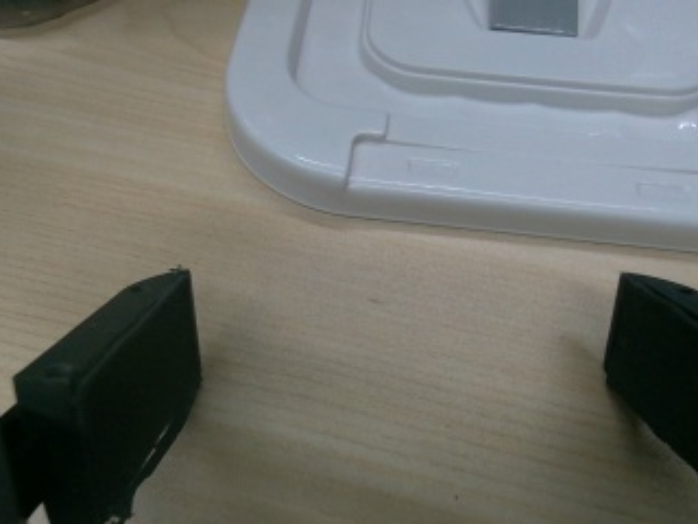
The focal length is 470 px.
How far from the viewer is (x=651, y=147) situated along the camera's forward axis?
4.56 inches

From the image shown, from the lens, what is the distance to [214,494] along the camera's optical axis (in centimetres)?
8.9

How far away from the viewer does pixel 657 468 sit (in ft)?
0.295

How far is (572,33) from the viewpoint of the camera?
131 millimetres

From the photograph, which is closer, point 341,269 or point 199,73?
point 341,269

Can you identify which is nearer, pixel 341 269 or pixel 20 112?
pixel 341 269

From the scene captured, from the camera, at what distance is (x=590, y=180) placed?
4.30 inches

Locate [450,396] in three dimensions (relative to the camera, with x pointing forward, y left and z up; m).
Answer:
(0.097, -0.021, -0.028)

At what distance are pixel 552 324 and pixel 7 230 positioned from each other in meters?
0.133

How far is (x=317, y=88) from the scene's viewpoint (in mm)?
129

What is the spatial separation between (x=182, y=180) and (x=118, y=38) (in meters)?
0.065

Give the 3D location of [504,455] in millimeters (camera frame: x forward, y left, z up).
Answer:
(92, -31, -38)

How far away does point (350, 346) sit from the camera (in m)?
0.103

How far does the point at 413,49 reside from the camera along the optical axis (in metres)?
0.130

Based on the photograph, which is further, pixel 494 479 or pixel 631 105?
pixel 631 105

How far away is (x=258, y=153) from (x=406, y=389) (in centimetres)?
6.5

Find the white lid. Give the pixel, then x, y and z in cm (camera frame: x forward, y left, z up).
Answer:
(552, 132), at (12.3, -5.4, 3.4)

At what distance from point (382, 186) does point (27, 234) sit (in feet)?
0.289
